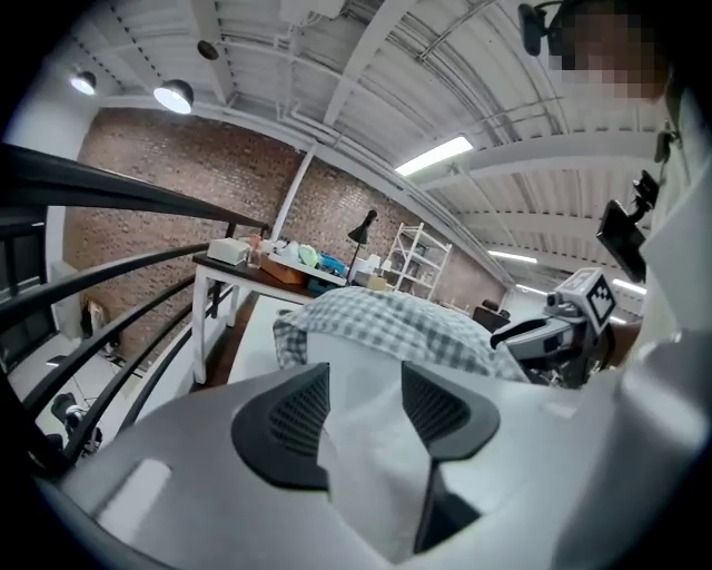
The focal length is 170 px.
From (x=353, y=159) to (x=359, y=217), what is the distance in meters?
1.096

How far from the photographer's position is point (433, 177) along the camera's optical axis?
8.001 feet

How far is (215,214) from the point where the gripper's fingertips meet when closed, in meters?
1.073

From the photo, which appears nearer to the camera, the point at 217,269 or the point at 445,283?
the point at 217,269

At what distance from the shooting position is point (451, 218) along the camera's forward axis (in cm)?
336.9

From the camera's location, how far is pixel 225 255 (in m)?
0.630

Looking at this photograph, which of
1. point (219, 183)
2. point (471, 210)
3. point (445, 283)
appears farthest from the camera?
point (445, 283)

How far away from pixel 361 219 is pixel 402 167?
126.1cm

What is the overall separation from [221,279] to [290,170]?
2.635 m

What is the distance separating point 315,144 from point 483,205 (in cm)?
338.8

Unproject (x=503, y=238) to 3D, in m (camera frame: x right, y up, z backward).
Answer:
(3.743, 1.133, -3.587)

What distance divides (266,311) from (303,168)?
9.126ft

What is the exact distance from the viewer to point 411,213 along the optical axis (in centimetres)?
342.4

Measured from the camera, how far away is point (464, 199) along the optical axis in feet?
9.833

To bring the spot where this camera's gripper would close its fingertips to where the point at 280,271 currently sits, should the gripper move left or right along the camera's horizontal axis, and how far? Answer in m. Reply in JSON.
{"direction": "left", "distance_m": 0.379}

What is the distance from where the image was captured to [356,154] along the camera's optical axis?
2.346 metres

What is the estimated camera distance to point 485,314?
2824mm

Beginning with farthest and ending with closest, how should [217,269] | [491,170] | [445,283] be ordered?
[445,283] > [491,170] > [217,269]

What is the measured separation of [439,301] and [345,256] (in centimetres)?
295.7

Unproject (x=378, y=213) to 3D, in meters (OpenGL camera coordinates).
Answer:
(0.349, 1.349, -3.160)

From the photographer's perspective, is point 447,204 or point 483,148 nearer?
point 483,148

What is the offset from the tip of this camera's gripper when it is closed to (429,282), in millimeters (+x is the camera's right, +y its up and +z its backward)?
(1464, 45, -3336)

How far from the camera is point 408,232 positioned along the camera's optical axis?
3217 millimetres

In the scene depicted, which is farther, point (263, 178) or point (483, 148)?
point (263, 178)

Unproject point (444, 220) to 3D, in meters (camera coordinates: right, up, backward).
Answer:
(1.975, 1.443, -3.630)

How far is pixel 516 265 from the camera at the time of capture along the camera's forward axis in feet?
14.513

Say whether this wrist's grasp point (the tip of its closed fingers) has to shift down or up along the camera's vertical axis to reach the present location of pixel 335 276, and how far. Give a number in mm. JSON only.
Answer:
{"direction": "up", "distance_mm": 78}
